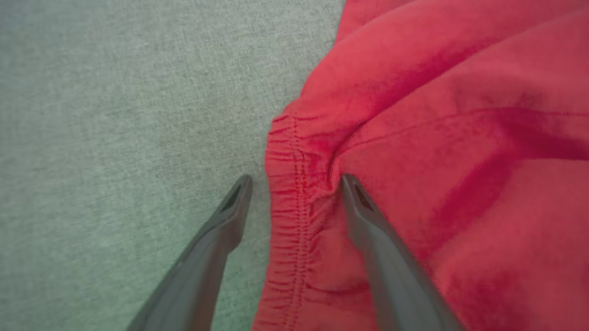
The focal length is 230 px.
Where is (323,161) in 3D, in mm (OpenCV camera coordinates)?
(14, -6, 106)

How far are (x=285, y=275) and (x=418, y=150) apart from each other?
0.083 metres

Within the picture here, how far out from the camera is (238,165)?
10.2 cm

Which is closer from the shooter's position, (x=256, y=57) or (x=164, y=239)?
(x=164, y=239)

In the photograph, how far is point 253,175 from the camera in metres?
0.103

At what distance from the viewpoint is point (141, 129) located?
98mm

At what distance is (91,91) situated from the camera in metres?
0.097

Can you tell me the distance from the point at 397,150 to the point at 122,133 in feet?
0.413

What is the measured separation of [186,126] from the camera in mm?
101

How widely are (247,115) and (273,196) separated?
4.1 centimetres

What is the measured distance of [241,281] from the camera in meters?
0.096

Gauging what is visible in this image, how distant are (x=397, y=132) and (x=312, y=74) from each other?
49 mm

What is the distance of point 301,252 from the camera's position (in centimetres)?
9.8

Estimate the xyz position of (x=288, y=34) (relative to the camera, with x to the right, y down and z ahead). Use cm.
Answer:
(-0.3, -7.5, 11.8)

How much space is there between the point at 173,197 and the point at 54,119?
64mm

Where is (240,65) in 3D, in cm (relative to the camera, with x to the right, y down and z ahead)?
(-2.7, -5.5, 11.1)

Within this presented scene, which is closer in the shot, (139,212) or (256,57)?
(139,212)

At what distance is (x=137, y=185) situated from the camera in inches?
3.70

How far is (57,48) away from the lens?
0.099 m

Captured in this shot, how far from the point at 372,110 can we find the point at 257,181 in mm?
67
